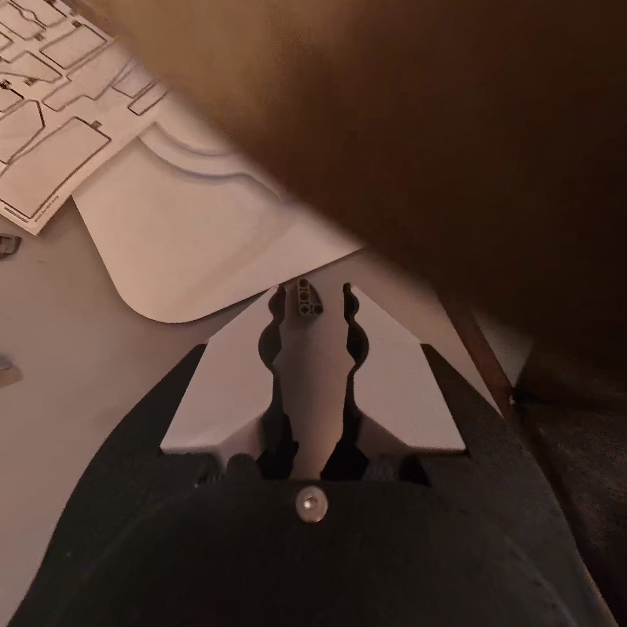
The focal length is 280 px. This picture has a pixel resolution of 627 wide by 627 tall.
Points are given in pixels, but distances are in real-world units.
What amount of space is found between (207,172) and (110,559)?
0.562 ft

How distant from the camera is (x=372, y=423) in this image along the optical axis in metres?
0.07

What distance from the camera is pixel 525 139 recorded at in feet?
0.17

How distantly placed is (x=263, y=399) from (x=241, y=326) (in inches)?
1.37

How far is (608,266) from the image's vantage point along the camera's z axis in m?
0.06

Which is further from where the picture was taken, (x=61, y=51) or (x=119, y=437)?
(x=61, y=51)

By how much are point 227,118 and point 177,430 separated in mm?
146

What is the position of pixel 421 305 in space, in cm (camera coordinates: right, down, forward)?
(7.5, -0.5, 19.3)

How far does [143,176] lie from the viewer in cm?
15.6

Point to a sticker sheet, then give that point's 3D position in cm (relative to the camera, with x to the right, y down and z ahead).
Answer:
(40,127), at (-14.1, -9.6, 14.3)

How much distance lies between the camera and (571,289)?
0.12 metres

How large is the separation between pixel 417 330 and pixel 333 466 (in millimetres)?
101

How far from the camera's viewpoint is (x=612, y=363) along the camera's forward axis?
0.15 metres

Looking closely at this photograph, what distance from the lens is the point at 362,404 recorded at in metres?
0.07

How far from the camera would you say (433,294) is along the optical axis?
198 mm

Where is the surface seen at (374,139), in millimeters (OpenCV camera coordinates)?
(15, -42, 67)

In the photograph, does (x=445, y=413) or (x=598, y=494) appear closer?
(x=445, y=413)

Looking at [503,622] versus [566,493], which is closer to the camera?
[503,622]
